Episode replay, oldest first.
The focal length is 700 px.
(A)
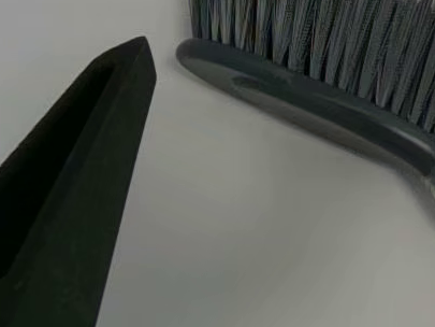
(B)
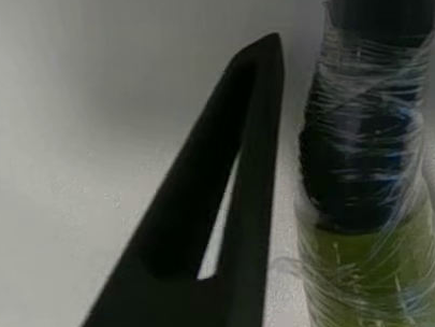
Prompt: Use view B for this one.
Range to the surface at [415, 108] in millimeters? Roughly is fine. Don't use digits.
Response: one hundred two millimetres

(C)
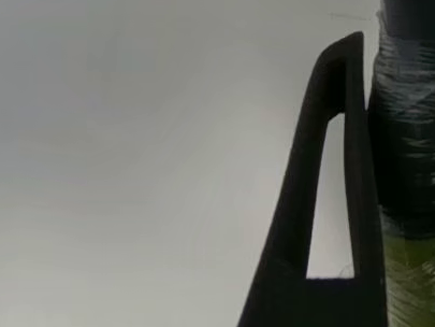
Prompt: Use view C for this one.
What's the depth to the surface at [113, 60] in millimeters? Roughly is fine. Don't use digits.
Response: two hundred thirty-five millimetres

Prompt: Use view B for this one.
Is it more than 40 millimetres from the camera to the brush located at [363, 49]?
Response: yes

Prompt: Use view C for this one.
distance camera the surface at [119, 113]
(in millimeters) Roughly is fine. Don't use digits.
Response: two hundred thirty-seven millimetres

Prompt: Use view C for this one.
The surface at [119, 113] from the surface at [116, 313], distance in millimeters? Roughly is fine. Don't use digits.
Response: sixty-six millimetres

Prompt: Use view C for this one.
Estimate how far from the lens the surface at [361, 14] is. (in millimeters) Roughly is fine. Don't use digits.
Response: two hundred twelve millimetres

